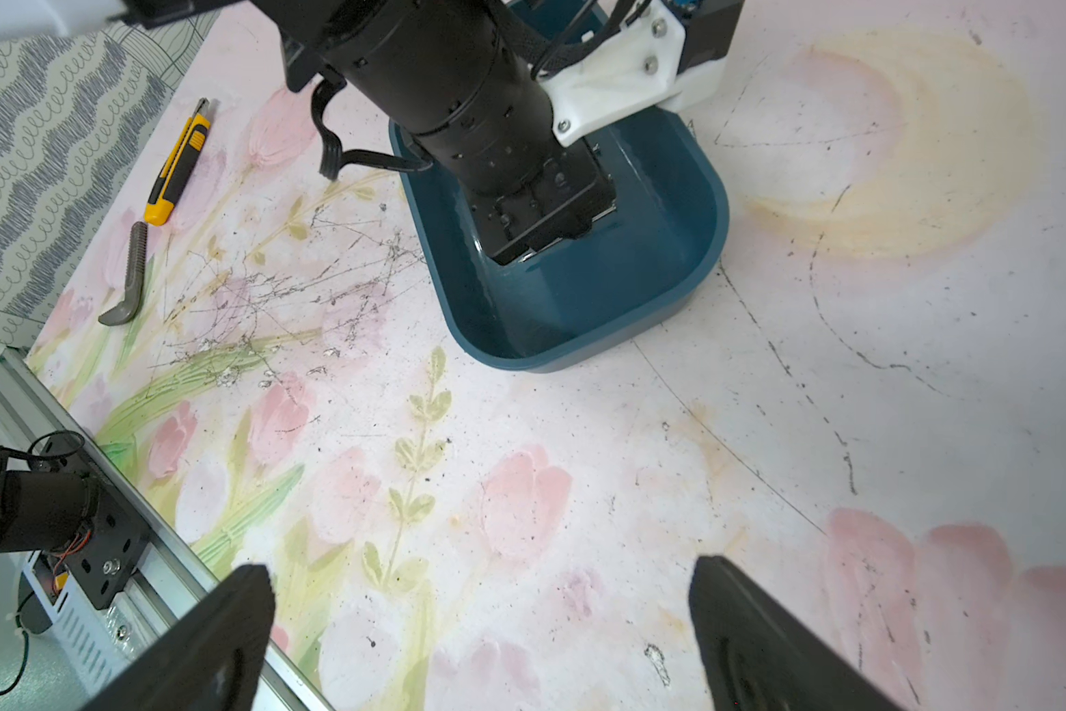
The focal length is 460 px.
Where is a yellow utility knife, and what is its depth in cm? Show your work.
Pixel: (184, 156)
Endpoints: (151, 224), (207, 108)
Size in the image = √((207 - 151)² + (224 - 108)²) = 129 px
Real size ≈ 15.1 cm
Distance = focal length × real size / size in the image = 460 × 15.1 / 129 = 53.8 cm
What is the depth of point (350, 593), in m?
0.319
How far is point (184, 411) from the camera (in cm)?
43.7
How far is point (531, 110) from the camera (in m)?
0.207
